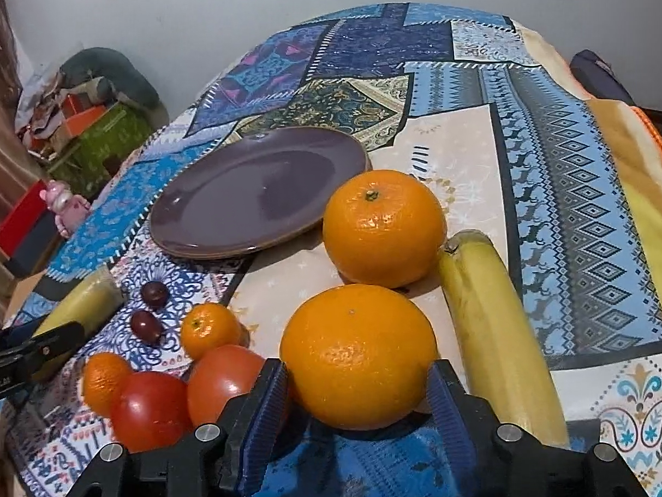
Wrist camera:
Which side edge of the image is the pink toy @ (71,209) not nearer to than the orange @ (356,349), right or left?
right
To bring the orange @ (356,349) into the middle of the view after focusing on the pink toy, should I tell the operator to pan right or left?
right
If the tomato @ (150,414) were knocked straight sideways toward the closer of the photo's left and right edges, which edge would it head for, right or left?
left
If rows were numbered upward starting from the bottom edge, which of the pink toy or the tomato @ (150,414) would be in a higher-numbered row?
the pink toy
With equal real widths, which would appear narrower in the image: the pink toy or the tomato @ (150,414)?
the pink toy
